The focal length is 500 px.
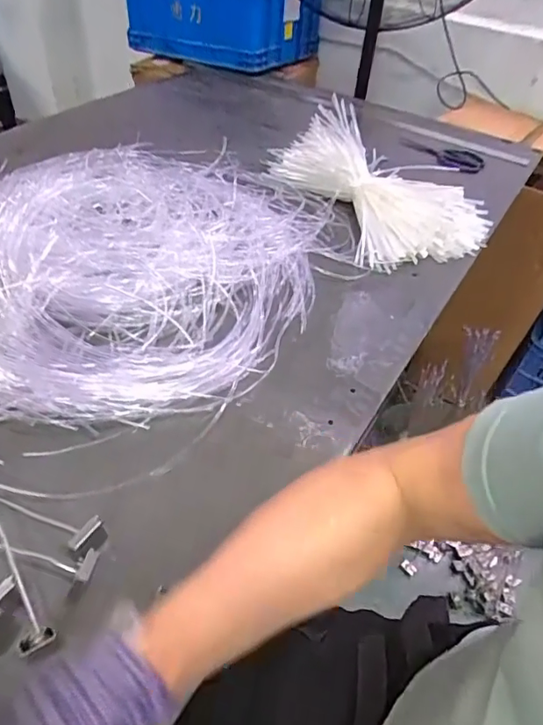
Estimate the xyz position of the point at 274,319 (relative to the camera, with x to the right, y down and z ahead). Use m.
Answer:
(0.003, -0.063, 0.715)

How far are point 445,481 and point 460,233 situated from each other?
2.091ft

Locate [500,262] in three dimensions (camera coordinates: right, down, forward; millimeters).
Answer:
(556, -243, 1234)

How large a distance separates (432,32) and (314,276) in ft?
3.129

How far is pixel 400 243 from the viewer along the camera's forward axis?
0.810m

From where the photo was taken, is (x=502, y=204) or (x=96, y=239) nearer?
(x=96, y=239)

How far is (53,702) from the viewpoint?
218mm

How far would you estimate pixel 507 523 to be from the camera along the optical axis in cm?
27.8

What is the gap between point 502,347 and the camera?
1416mm

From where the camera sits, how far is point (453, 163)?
1.139 metres

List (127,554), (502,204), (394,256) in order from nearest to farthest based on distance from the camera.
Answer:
(127,554) → (394,256) → (502,204)

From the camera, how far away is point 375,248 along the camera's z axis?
823mm

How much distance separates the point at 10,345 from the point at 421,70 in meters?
1.482

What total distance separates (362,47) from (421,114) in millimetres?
312

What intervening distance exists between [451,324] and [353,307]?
70.7cm

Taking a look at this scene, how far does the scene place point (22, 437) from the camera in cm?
53.5

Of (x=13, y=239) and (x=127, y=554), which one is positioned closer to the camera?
(x=127, y=554)

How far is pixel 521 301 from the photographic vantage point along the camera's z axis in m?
1.331

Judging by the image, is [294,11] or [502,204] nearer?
[502,204]

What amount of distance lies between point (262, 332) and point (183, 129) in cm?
91.5

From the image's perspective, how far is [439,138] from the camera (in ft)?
3.935

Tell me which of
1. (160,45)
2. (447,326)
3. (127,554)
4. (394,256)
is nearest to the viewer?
(127,554)

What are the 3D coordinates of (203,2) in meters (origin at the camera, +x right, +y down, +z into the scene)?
(-0.191, -1.015, 1.370)
